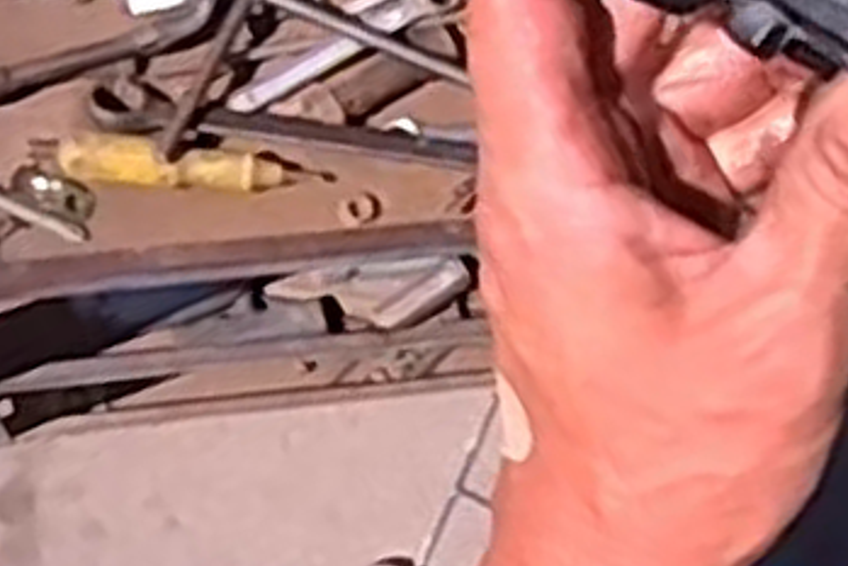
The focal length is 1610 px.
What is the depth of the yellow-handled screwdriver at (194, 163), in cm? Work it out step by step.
Edge pixels: (53, 160), (336, 179)
True size across the line of sight ≈ 13.2 cm
Apparent size = sqrt((336 - 53)^2 + (179 - 160)^2) = 284 px
Distance = focal length * true size / apparent size = 1610 * 13.2 / 284 = 74.8 cm
